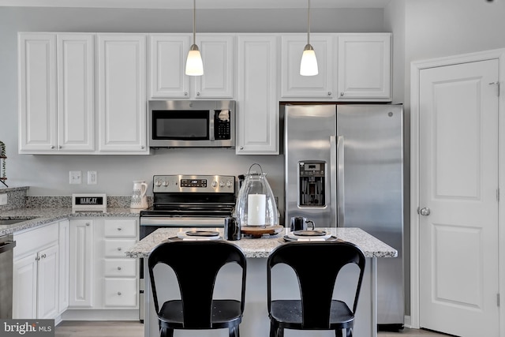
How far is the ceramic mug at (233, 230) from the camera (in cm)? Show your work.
Opposite edges: (232, 216), (232, 240)
Physical span ≈ 11.9 cm
Span in pixels = 240 - 216 = 24 px
Focal length ≈ 420 px
Depth = focal length * physical span / span in pixels = 420 * 11.9 / 24 = 208.2 cm
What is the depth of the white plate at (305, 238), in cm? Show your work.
Opposite edges: (284, 236), (330, 238)
Physical span ≈ 22.4 cm
Span in pixels = sqrt((330 - 284)^2 + (238 - 236)^2) = 46 px
Depth = focal length * physical span / span in pixels = 420 * 22.4 / 46 = 204.5 cm
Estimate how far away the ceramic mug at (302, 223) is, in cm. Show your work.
Opposite edges: (290, 225), (314, 223)
Physical span ≈ 13.1 cm
Span in pixels = sqrt((314 - 290)^2 + (225 - 223)^2) = 24 px
Depth = focal length * physical span / span in pixels = 420 * 13.1 / 24 = 229.2 cm
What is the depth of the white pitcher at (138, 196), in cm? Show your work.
Opposite edges: (139, 180), (139, 209)
Physical span ≈ 25.0 cm
Span in pixels = 209 - 180 = 29 px
Depth = focal length * physical span / span in pixels = 420 * 25.0 / 29 = 362.1 cm
